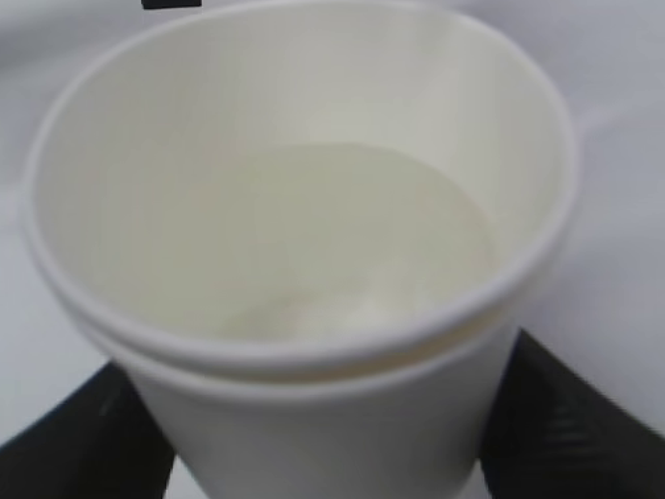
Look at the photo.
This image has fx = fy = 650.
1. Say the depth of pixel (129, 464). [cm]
9.3
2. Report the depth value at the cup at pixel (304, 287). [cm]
15.0
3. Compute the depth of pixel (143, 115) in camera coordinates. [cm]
10.9
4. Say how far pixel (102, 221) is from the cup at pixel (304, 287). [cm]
5.7
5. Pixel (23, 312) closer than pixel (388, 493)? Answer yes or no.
No.
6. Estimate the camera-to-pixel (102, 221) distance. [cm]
10.2
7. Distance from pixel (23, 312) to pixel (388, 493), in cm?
18.6
